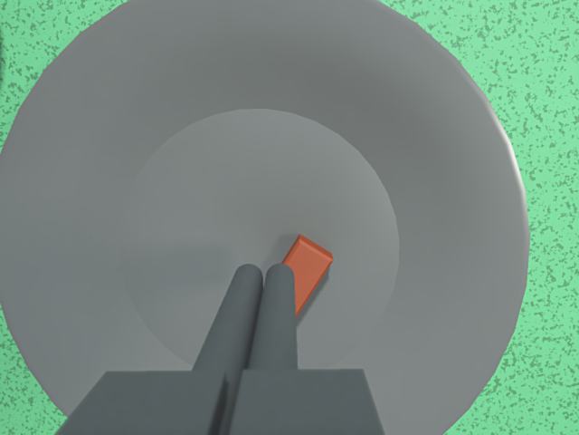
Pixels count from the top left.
How long would a straight line from the plate located at [252, 166] to the block located at [307, 267] be?
The distance is about 0.055 meters.
Depth estimate for the block located at [307, 267], please.
About 0.176 meters from the camera.
Let me know the depth of the spot at pixel [499, 294].
Depth: 0.174 meters.
